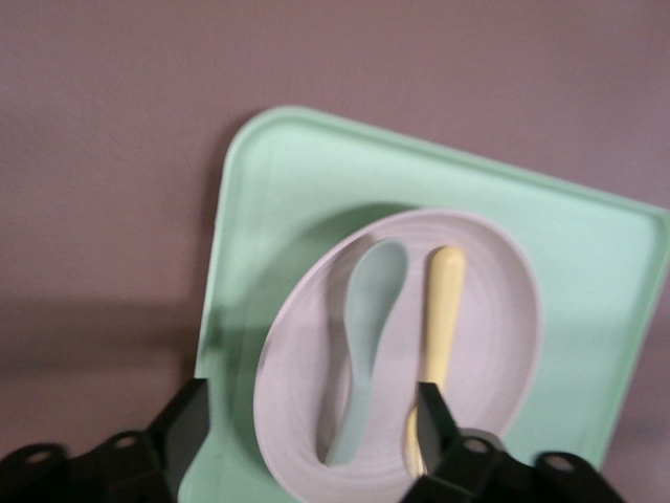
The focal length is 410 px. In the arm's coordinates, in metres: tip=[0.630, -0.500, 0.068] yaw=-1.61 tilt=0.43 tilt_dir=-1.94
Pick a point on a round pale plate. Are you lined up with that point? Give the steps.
Round pale plate: at (304, 367)
Going straight down, the gripper lands at: (276, 353)
Gap right in the image ~ 0.017 m
Gap up in the image ~ -0.013 m
Image right, in the arm's axes = (cos(yaw), sin(yaw)) = (cos(-1.61), sin(-1.61)) = (-0.039, -0.999)
Image up, in the arm's axes = (-sin(yaw), cos(yaw)) = (0.999, -0.039)
Move = gap right * image right + gap up * image up = 0.017 * (-0.039, -0.999) + (-0.013) * (0.999, -0.039) = (-0.014, -0.016) m
New position = tip + move = (0.630, -0.500) + (-0.014, -0.016) = (0.616, -0.516) m
Distance to move = sqrt((-0.014)**2 + (-0.016)**2) = 0.021 m
Lined up (within 0.02 m)? 0.021 >= 0.02, so no
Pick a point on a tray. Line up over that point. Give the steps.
Tray: at (310, 175)
Going straight down, the gripper lands at: (276, 353)
Gap right in the image ~ 0.026 m
Gap up in the image ~ 0.091 m
Image right, in the arm's axes = (cos(yaw), sin(yaw)) = (cos(-1.61), sin(-1.61)) = (-0.039, -0.999)
Image up, in the arm's axes = (-sin(yaw), cos(yaw)) = (0.999, -0.039)
Move = gap right * image right + gap up * image up = 0.026 * (-0.039, -0.999) + 0.091 * (0.999, -0.039) = (0.090, -0.030) m
New position = tip + move = (0.630, -0.500) + (0.090, -0.030) = (0.720, -0.530) m
Distance to move = sqrt(0.090**2 + (-0.030)**2) = 0.095 m
Lined up already (within 0.02 m)? 0.095 >= 0.02, so no
